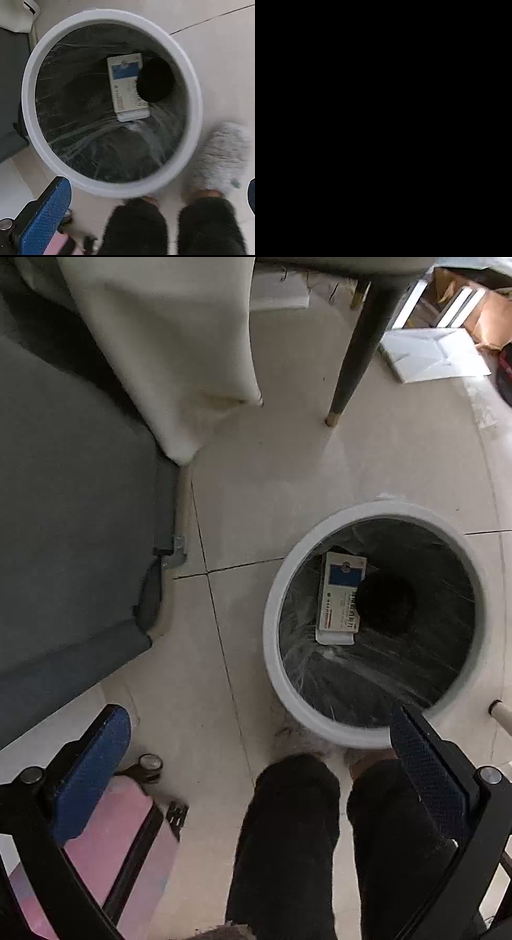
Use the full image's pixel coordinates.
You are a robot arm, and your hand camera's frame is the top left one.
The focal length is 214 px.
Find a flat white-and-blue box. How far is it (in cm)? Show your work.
Pixel: (126, 90)
Edges: (123, 55), (133, 120)
Apparent span = √((133 − 123)² + (120 − 55)²) = 66 px
Real span ≈ 13.2 cm
Distance = focal length × real span / apparent span = 214 × 13.2 / 66 = 42.8 cm
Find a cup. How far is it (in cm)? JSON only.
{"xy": [155, 79], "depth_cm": 38.3}
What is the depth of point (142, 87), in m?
0.396
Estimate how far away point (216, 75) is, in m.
0.456
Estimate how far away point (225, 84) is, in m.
0.460
